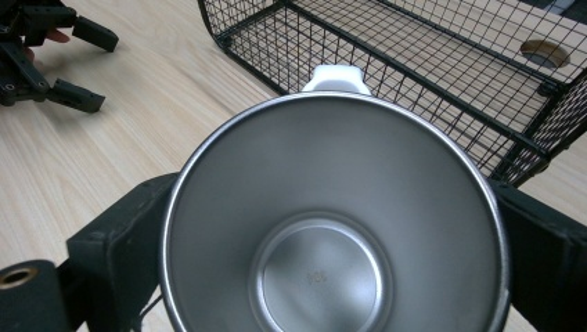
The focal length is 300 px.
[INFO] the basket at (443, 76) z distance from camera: 0.31 metres.
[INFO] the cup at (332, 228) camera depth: 0.10 metres.
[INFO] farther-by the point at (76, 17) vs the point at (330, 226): 0.22 metres.
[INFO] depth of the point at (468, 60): 0.32 metres.
